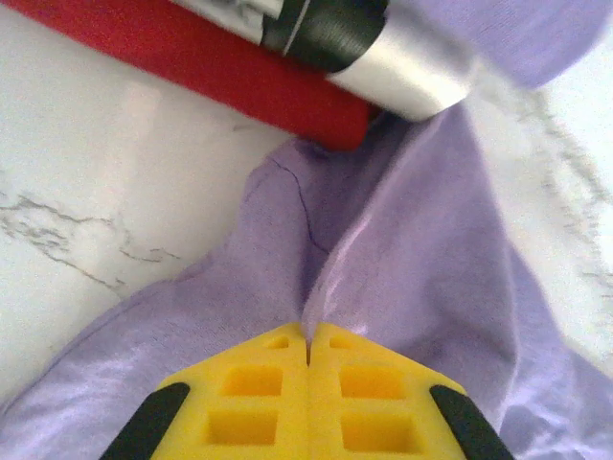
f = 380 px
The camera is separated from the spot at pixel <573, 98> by 6 inches.
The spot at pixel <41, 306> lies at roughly 5 inches from the camera.
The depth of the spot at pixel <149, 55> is 4 inches.
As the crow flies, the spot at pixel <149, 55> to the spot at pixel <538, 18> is 4 inches.
